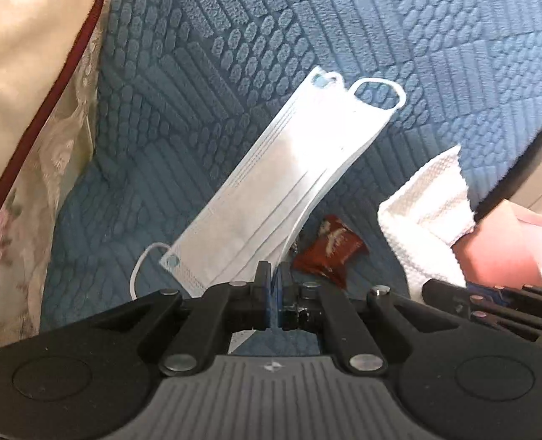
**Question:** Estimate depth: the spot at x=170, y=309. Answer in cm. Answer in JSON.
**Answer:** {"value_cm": 8.7}

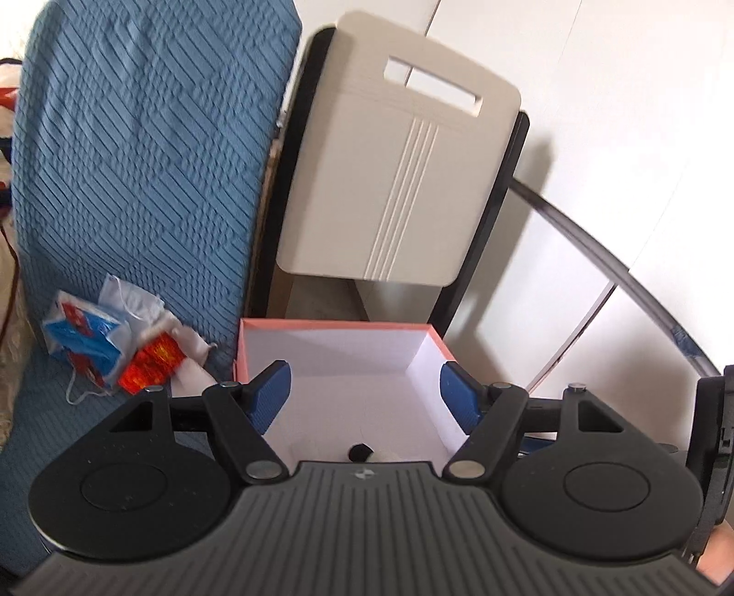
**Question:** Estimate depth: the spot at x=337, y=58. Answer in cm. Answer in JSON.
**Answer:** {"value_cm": 32.4}

